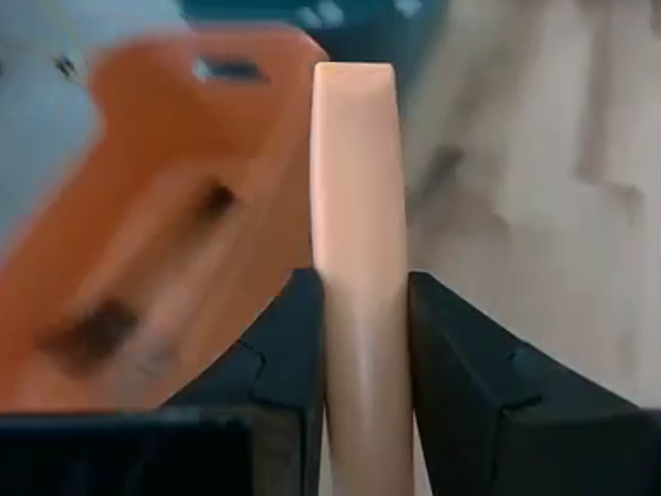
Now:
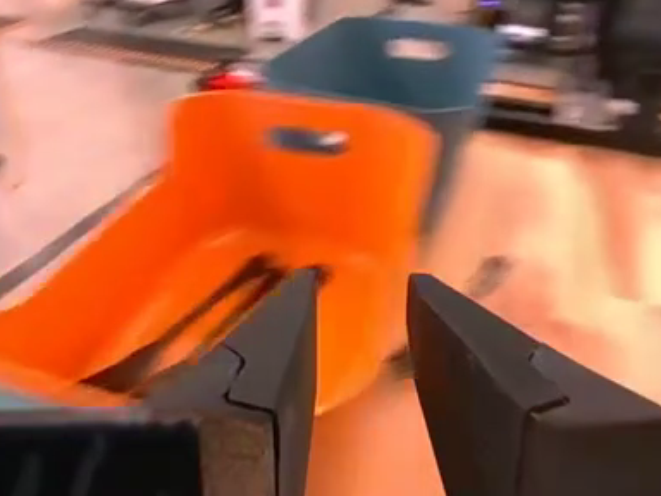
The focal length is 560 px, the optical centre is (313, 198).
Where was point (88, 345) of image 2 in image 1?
[58, 301]
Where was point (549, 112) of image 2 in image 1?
out of view
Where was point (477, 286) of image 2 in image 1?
[425, 185]
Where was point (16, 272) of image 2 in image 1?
hidden
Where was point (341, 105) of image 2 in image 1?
[249, 30]
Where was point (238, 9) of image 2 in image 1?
out of view
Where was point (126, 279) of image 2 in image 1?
[83, 237]
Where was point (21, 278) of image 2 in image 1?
hidden
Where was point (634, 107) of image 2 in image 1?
out of view
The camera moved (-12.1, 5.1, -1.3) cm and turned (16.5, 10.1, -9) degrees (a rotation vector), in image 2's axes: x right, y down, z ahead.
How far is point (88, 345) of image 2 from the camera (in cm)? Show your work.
In image 1: (58, 301)
Lens distortion: small
With the camera's turn undone = (58, 301) rotated by (-16.5, -10.1, 9) degrees = (-138, 444)
Disparity in x = -138 - 88 = -226 px
Pixels from centre = -138 - 313 = -451 px
Depth = (focal length * move right - pixels from centre * move ahead) / disparity = (560 * (-12.1) - (-451) * (-1.3)) / (-226) = (-6776 - 586.3) / (-226) = -7362.3 / (-226) = 32.6 cm
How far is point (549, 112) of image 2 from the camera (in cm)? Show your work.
In image 1: out of view, so can't triangulate
Depth by eye ~ 66.7 cm
